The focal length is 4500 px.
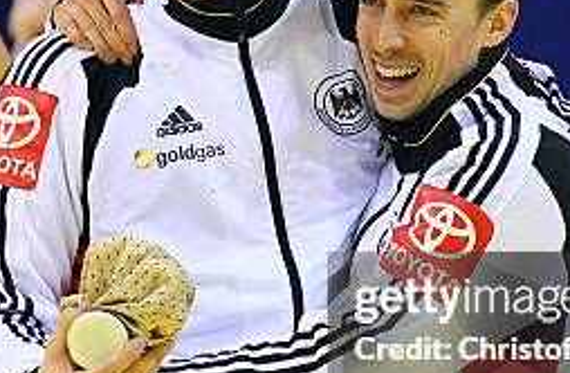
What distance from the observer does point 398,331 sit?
7287 mm

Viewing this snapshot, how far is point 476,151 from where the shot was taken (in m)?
7.46

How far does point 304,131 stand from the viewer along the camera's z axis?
7.74m

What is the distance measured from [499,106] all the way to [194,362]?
775mm

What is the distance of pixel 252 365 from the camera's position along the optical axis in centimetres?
718

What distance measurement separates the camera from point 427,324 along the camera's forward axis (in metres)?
7.36

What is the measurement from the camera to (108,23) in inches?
307

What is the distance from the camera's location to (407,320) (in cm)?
733

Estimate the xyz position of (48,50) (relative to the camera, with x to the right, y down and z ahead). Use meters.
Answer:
(-0.41, -0.24, 7.81)

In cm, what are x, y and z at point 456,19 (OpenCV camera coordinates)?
(29, -28, 761)

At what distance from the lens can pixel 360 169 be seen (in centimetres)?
782

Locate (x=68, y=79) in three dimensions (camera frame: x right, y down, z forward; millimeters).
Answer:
(-371, -183, 7693)

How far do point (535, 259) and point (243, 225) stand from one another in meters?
0.49

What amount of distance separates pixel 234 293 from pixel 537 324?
1.76ft

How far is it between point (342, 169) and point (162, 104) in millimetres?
340

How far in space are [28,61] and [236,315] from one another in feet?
2.18

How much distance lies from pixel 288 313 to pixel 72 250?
17.8 inches

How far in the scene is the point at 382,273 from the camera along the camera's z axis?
7360 millimetres
